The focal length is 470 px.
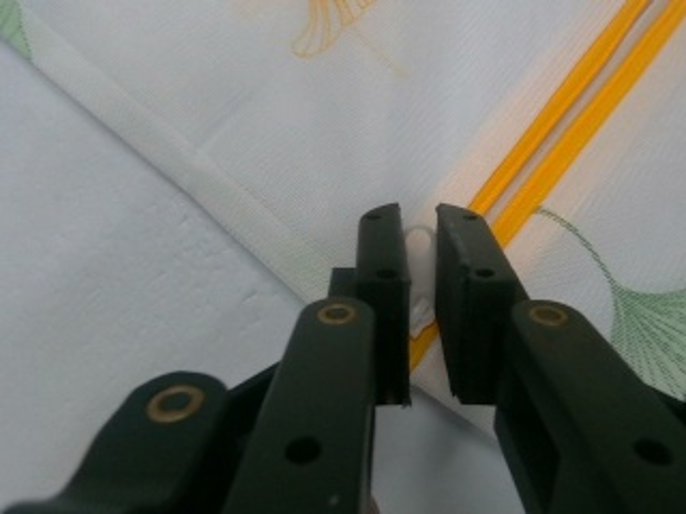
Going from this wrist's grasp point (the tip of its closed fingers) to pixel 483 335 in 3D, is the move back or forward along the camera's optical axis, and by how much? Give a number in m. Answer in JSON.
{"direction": "back", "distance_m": 0.033}

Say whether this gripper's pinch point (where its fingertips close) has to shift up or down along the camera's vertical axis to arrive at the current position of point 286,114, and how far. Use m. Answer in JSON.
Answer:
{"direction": "up", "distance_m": 0.041}

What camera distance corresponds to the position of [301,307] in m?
0.118

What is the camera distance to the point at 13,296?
12.6 centimetres

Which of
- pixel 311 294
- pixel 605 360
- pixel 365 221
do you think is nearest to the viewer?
pixel 605 360

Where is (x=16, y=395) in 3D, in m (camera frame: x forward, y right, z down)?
(0.120, -0.079, 0.034)

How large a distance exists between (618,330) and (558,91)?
6.6 centimetres

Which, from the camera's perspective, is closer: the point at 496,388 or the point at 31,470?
the point at 496,388

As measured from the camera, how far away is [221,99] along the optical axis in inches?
5.15

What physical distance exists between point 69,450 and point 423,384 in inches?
3.37

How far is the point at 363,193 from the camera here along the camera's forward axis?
12.1cm

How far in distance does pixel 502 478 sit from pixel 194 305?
0.085 meters

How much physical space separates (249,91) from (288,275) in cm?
5.3

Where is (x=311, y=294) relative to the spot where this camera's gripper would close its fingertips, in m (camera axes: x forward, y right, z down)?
(0.007, -0.028, 0.007)

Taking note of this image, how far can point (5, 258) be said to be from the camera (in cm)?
12.8

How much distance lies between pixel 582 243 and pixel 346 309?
0.071m

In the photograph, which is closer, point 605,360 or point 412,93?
point 605,360

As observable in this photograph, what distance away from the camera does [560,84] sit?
0.122 metres

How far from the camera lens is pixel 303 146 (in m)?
0.126

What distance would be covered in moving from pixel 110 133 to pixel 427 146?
3.41 inches

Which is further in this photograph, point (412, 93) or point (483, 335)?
point (412, 93)

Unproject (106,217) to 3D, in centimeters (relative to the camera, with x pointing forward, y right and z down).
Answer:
(12.8, -6.2, -1.0)

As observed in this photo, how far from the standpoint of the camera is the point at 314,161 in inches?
4.90

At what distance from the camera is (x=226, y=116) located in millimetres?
130

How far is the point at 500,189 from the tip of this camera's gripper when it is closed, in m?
0.030

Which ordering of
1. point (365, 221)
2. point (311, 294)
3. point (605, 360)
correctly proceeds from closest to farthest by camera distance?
1. point (605, 360)
2. point (365, 221)
3. point (311, 294)

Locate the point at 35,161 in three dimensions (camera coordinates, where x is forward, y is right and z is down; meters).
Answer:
(0.133, -0.083, -0.026)
